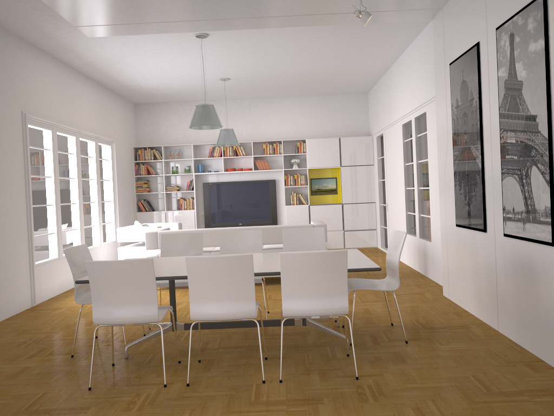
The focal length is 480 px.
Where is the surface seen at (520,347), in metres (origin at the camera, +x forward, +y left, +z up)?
(3.89, -1.98, -1.21)

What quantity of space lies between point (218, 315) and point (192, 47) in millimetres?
4777

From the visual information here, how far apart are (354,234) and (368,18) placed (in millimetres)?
6501

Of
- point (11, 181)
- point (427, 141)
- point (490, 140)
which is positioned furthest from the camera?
point (427, 141)

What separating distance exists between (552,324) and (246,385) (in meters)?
2.22

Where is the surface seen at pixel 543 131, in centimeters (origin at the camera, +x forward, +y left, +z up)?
(341, -189, 47)

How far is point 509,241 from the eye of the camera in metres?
4.03

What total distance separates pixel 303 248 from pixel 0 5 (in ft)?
13.9

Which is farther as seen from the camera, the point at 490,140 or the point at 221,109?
the point at 221,109

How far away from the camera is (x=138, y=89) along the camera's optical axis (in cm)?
959

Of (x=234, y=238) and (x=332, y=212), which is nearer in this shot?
(x=234, y=238)

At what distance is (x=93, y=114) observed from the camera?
28.0 ft

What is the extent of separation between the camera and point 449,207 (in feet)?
17.9

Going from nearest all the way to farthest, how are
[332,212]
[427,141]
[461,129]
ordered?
[461,129] < [427,141] < [332,212]

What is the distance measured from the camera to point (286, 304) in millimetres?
3415

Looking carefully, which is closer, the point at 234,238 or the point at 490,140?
the point at 490,140

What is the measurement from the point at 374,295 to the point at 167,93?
6376mm

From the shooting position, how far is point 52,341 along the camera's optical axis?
4.64 meters

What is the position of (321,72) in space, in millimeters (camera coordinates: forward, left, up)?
(8845, -823, 2314)

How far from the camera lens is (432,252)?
6.72m

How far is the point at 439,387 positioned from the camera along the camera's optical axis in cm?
320

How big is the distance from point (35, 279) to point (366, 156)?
23.0ft

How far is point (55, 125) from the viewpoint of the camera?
705 centimetres
